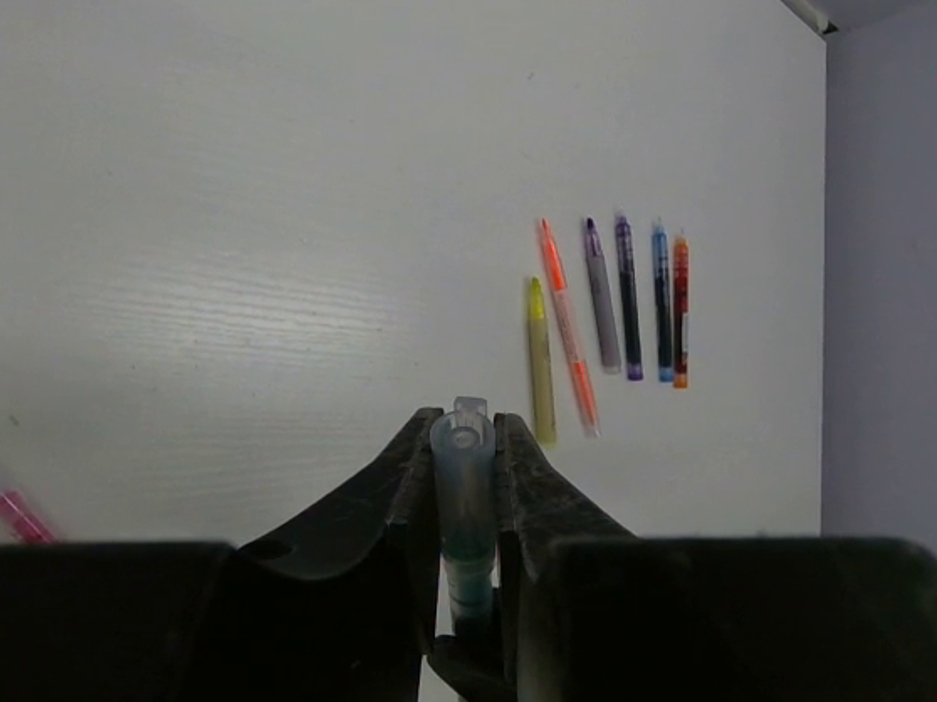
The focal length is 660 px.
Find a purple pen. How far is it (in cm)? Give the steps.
Pixel: (596, 262)
Edge pixels: (589, 218), (613, 371)
Size in the image = sqrt((613 - 589)**2 + (371 - 218)**2) = 155 px
True size ~ 10.3 cm
Depth = focal length * true size / size in the image = 660 * 10.3 / 155 = 43.9 cm
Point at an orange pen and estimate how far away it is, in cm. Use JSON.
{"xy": [554, 274], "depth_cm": 40.7}
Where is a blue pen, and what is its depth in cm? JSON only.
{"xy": [660, 246], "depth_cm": 48.4}
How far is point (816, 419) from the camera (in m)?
0.684
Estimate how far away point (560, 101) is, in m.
0.417
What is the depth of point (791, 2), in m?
0.665
